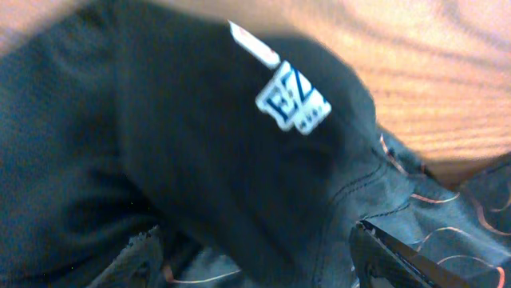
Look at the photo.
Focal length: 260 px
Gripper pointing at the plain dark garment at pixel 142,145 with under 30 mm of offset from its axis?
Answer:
no
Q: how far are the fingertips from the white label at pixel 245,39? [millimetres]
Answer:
76 mm
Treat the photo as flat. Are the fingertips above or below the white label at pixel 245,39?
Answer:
below
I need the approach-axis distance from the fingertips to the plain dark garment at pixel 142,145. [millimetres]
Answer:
21 mm
